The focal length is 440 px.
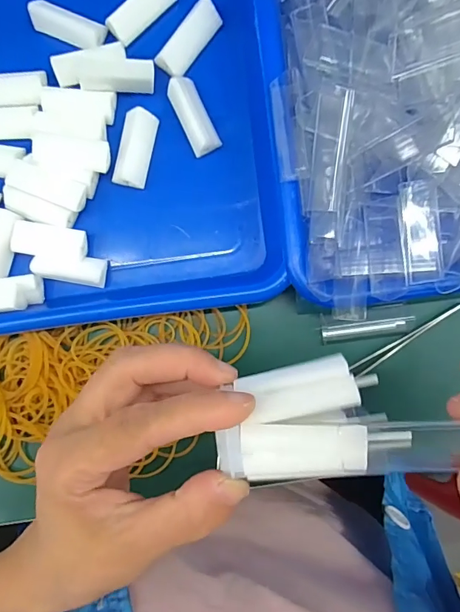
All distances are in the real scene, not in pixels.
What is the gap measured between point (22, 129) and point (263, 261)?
6.83 inches

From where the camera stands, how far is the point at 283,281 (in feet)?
0.86

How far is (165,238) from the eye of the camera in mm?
288

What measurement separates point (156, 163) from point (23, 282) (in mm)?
114

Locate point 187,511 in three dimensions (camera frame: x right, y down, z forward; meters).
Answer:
(-0.016, 0.079, 0.161)

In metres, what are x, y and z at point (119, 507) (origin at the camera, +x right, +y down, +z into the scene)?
(-0.046, 0.085, 0.175)

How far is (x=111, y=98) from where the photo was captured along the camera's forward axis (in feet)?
0.93

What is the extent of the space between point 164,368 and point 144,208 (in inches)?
5.87

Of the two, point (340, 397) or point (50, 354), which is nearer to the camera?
point (340, 397)

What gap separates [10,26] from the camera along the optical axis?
334 millimetres

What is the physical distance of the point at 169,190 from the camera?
29.0 centimetres

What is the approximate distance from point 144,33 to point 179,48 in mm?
28

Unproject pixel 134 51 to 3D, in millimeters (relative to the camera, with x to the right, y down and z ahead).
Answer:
(-63, -165, 296)

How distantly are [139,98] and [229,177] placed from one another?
0.258 ft

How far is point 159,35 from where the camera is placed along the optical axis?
300mm

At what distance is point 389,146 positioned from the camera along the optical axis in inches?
9.65

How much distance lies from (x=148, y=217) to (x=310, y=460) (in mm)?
191

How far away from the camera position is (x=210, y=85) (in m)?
0.30

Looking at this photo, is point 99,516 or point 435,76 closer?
point 99,516

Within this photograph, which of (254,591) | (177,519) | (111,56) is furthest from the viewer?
(111,56)

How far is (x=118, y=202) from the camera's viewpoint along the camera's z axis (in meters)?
0.29

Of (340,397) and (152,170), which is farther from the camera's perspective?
(152,170)

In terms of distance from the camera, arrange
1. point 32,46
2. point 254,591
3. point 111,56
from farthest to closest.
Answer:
point 32,46
point 111,56
point 254,591
